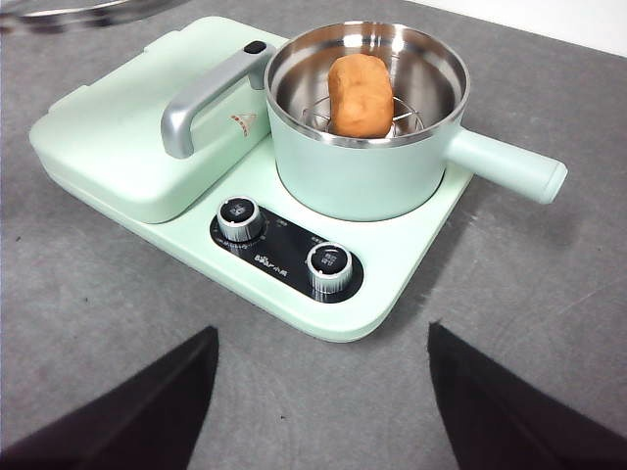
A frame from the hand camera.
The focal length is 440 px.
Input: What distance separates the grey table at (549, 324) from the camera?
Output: 36.4 centimeters
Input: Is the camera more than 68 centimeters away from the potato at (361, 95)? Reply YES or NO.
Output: NO
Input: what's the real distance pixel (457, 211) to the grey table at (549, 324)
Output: 13.3 centimeters
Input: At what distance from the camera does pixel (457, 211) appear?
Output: 43.9 centimeters
